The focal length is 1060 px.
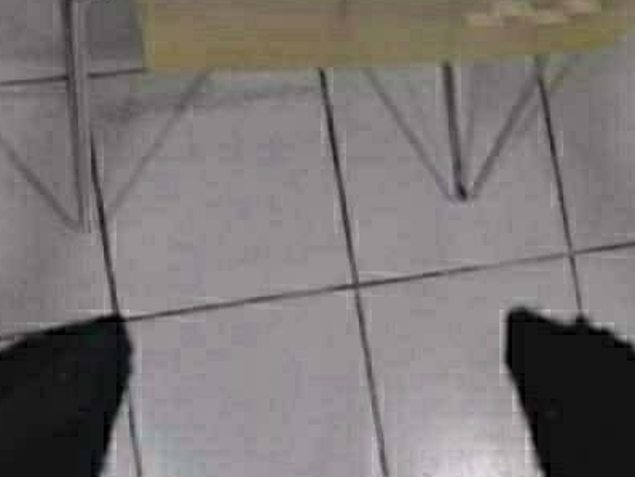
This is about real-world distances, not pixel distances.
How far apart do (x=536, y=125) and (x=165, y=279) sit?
50.4 centimetres

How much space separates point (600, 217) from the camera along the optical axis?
1.327 metres

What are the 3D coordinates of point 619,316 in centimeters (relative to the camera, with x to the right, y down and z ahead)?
(37.6, 9.7, 131.3)

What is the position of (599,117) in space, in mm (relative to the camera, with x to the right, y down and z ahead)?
(355, -153, 1346)

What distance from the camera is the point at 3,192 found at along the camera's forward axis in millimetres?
1177

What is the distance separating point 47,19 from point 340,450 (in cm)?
59.2

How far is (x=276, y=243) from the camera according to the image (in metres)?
1.233

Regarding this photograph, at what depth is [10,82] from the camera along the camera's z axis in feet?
3.926

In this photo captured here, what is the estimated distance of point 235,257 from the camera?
1220 mm

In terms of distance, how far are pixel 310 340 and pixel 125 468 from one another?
0.253 m

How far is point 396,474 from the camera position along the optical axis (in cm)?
122.5

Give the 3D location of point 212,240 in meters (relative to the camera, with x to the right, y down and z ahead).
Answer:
(-0.120, 0.002, 1.218)

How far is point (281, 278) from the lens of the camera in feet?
4.030

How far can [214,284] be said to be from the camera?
121.1 centimetres

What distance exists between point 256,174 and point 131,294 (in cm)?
19.9

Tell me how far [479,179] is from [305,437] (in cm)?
37.7

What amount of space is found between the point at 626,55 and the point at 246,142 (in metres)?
0.512

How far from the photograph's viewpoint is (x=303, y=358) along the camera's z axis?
1221 mm
